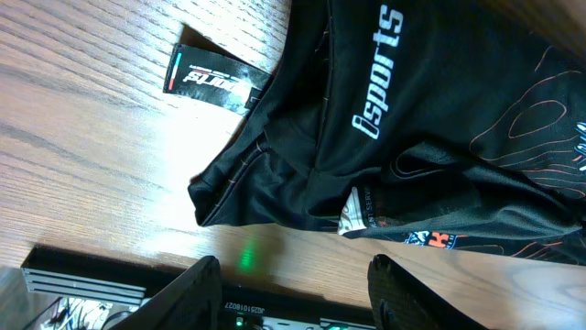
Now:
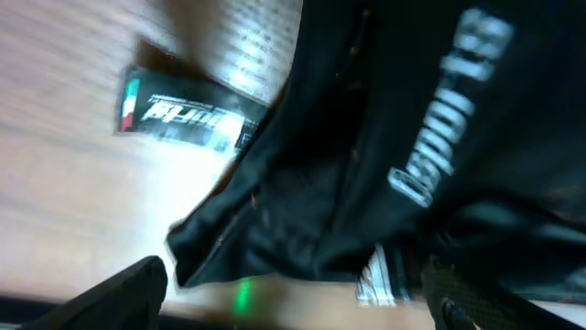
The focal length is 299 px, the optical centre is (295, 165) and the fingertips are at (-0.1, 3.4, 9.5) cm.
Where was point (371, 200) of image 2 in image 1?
[340, 138]
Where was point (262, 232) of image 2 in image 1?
[263, 179]
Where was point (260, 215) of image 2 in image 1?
[262, 161]
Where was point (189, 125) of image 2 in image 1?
[212, 89]
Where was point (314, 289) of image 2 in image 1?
[305, 243]
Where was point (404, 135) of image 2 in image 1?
[358, 87]
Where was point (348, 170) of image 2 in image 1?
[322, 114]
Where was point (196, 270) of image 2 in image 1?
[211, 212]
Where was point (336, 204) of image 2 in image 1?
[316, 144]
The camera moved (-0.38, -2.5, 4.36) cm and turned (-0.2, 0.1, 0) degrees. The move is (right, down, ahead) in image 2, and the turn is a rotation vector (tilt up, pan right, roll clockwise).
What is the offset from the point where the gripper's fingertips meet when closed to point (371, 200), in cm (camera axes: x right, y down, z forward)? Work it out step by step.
Same point in image 1: (340, 138)
Lens distortion: small
Corrected for the turn = (340, 138) rotated by (0.2, -0.1, 0) degrees = (339, 137)
Disparity in y = 137 - 200 = -63 px
Pixels from centre = 137 - 165 = -28 px
Depth = (focal length * move down - pixels from centre * move ahead) / disparity = (299 * (-2.5) - (-28) * 4.36) / (-63) = (-747.5 - (-122.08)) / (-63) = -625.42 / (-63) = 9.9 cm
Right of the camera = (x - centre x) * depth / focal length = (371 - 295) * 9.9 / 299 = 2.5 cm
Down from the camera = (y - centre y) * depth / focal length = (200 - 165) * 9.9 / 299 = 1.2 cm
Offset = (right, down, depth) - fingertips = (2.5, 1.2, 9.9) - (-0.1, 3.4, 9.5) = (2.6, -2.2, 0.4) cm
Between the fingers? no
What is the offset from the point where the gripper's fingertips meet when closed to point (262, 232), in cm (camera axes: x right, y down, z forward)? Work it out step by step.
Same point in image 1: (263, 179)
Lens distortion: small
Corrected for the turn = (263, 179) rotated by (0.2, -0.1, 0) degrees = (262, 178)
Disparity in y = 178 - 232 = -54 px
Pixels from centre = 178 - 165 = 13 px
Depth = (focal length * move down - pixels from centre * move ahead) / disparity = (299 * (-2.5) - 13 * 4.36) / (-54) = (-747.5 - 56.68) / (-54) = -804.18 / (-54) = 14.9 cm
Right of the camera = (x - centre x) * depth / focal length = (262 - 295) * 14.9 / 299 = -1.6 cm
Down from the camera = (y - centre y) * depth / focal length = (232 - 165) * 14.9 / 299 = 3.3 cm
Offset = (right, down, depth) - fingertips = (-1.6, 3.3, 14.9) - (-0.1, 3.4, 9.5) = (-1.5, -0.1, 5.4) cm
Between the fingers? no
